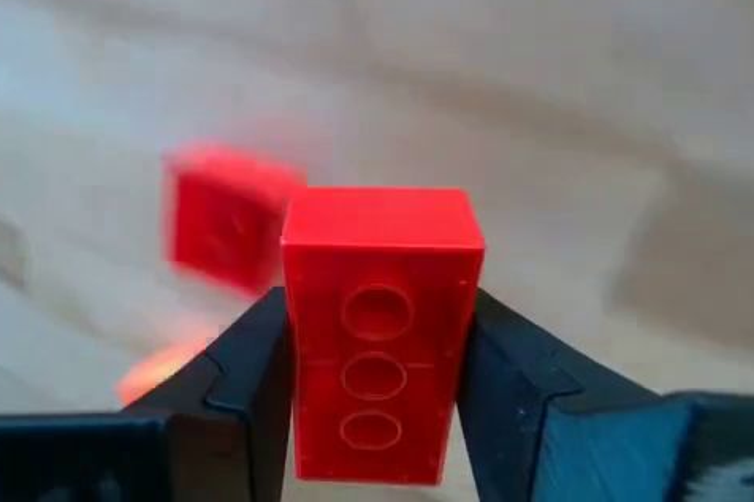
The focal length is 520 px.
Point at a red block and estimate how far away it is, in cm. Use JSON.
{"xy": [382, 246], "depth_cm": 7.8}
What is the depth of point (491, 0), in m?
0.114
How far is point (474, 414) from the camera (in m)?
0.081
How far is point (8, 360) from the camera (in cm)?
23.3
